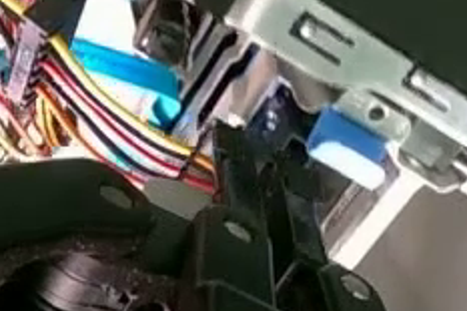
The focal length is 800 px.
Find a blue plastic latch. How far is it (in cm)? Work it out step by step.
Location: (339, 143)
Edge pixels: (312, 127), (382, 167)
Apparent size = √((382 − 312)² + (167 − 127)²) = 81 px
Physical size ≈ 1.7 cm
Distance = focal length × physical size ÷ apparent size = 800 × 1.7 ÷ 81 = 16.8 cm
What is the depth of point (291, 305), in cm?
13.5
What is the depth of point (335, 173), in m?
0.175
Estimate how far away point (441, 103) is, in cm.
15.3
